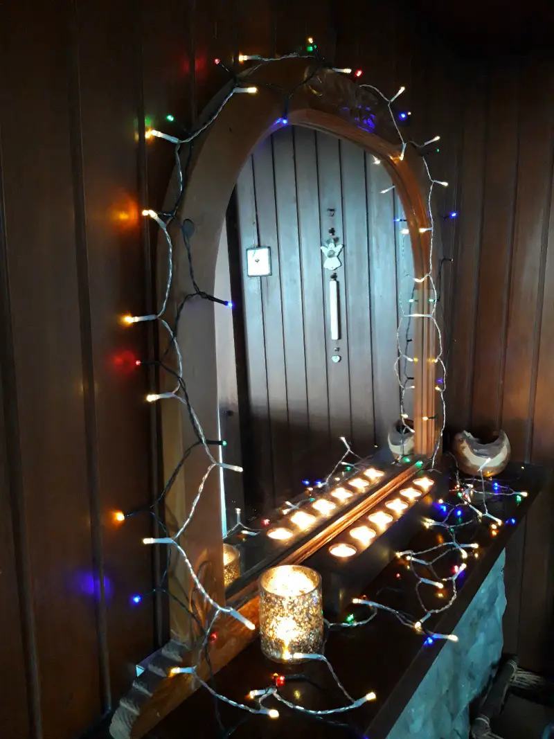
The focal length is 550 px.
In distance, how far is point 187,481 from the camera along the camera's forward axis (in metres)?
0.78

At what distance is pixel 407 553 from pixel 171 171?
88 centimetres

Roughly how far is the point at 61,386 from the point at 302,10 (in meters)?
0.83

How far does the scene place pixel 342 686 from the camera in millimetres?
792

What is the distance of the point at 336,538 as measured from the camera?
110 cm

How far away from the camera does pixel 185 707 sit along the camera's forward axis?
2.51 feet

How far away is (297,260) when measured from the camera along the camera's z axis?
6.00 feet

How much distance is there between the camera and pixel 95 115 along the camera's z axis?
670mm

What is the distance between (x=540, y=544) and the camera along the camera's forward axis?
173 centimetres

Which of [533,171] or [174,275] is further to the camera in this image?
[533,171]

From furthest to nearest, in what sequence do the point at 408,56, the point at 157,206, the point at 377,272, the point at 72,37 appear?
the point at 377,272 → the point at 408,56 → the point at 157,206 → the point at 72,37

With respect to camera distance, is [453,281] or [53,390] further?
[453,281]

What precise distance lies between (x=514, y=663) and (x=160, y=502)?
1.44 m

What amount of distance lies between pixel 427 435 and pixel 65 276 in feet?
3.76

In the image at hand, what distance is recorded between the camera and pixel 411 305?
5.22 feet

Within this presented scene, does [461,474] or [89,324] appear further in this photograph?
[461,474]

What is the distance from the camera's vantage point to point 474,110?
1679mm

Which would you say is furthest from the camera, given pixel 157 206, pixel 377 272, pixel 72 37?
pixel 377 272

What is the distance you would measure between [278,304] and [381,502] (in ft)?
2.78

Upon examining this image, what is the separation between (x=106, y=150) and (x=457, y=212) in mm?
1282

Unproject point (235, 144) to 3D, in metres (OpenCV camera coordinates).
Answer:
(-0.06, -0.33, 0.81)

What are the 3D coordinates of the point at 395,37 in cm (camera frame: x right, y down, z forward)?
(29, -81, 134)

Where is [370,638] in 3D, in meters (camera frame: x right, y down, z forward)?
(0.15, 0.44, 0.90)
